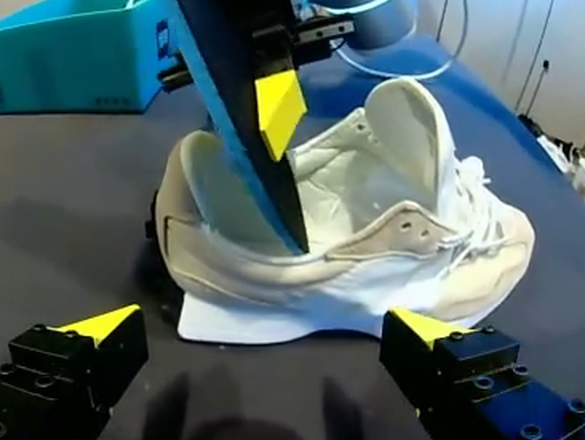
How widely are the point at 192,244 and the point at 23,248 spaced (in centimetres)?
19.7

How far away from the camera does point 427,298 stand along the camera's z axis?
19.0cm

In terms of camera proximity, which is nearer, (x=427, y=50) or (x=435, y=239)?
(x=435, y=239)

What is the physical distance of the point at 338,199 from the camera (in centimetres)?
21.5

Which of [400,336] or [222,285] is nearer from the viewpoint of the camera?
[400,336]

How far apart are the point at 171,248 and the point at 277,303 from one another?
0.06 meters

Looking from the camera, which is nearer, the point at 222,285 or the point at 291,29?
the point at 222,285

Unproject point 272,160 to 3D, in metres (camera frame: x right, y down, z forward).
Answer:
(-0.009, -0.026, 0.145)

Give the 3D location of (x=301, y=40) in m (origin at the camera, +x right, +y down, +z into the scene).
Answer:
(0.007, -0.114, 0.194)

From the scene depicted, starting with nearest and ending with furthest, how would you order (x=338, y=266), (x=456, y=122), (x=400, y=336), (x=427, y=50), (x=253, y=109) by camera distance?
(x=400, y=336), (x=253, y=109), (x=338, y=266), (x=456, y=122), (x=427, y=50)

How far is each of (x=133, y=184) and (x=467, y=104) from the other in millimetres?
550

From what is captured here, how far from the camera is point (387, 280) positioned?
0.17m

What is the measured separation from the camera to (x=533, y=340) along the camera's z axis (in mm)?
221

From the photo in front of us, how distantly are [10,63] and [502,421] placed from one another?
22.00 inches

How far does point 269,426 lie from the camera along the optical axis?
0.17 meters

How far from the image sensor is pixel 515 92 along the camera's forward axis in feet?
6.34

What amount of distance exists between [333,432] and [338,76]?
0.52m

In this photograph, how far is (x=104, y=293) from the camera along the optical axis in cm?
21.6

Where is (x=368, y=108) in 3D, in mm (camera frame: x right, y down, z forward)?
(43, -62, 179)

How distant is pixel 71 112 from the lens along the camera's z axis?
0.38 metres

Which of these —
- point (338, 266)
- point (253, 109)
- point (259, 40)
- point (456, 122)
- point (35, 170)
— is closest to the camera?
point (253, 109)

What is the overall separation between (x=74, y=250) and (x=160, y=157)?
13.9 cm

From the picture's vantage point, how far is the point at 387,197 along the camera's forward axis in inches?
7.67
